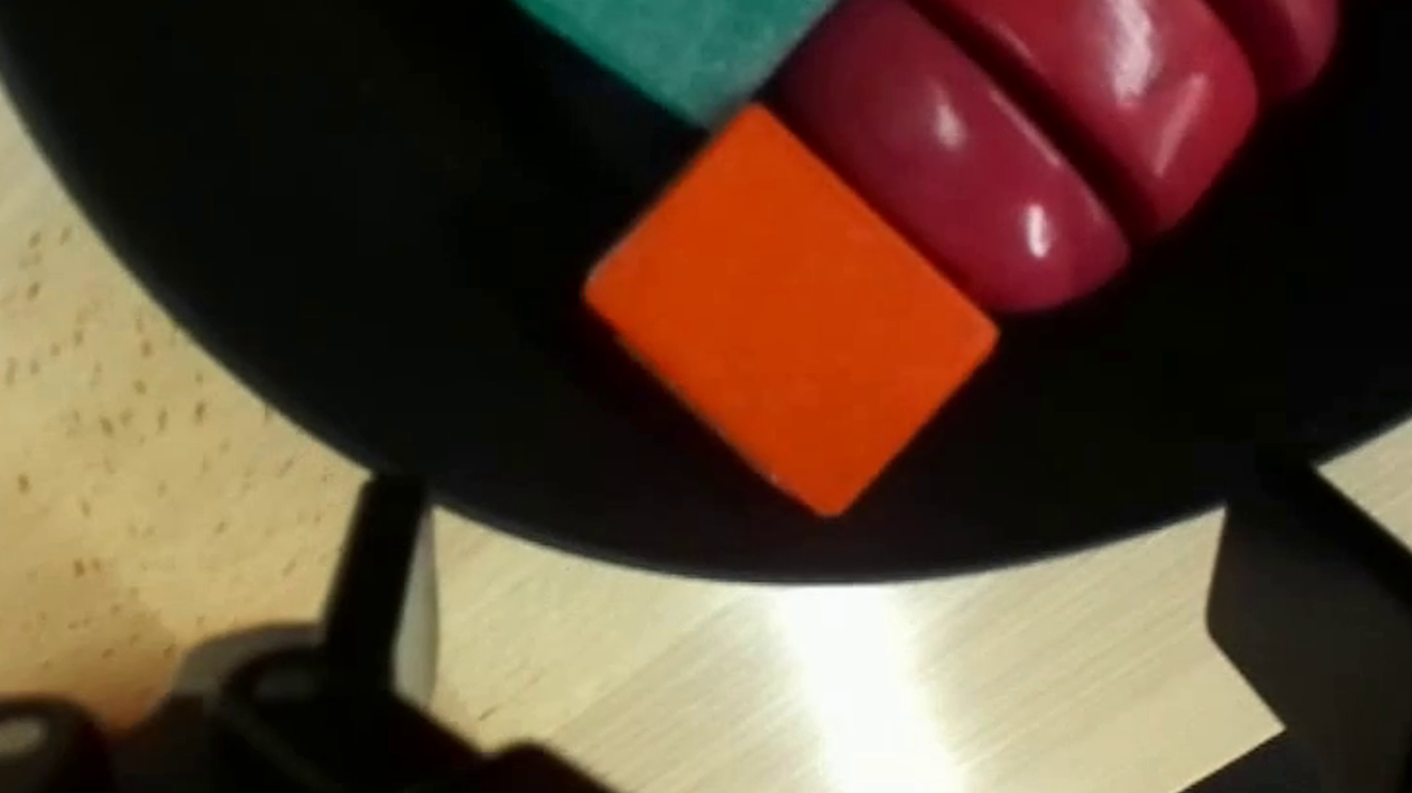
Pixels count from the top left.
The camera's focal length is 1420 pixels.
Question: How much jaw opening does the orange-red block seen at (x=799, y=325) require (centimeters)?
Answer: about 3.6 cm

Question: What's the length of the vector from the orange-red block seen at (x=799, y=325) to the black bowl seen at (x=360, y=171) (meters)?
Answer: about 0.052 m

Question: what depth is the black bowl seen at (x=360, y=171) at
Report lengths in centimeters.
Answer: about 15.8 cm

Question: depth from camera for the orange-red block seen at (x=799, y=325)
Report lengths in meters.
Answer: about 0.148 m

